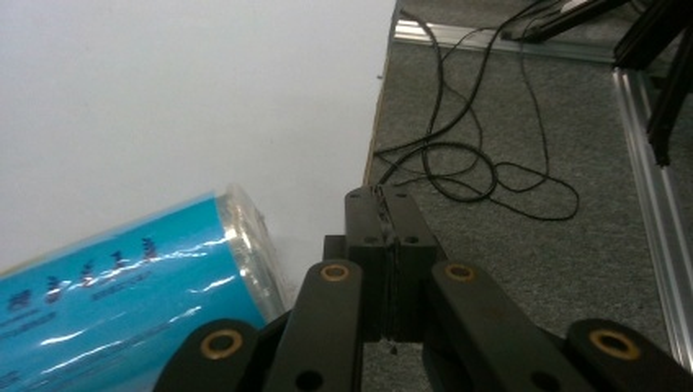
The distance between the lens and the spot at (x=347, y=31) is 22.8 centimeters.
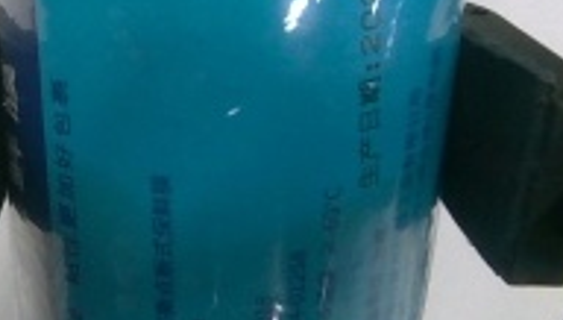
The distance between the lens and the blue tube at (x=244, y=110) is 7.2 centimeters.
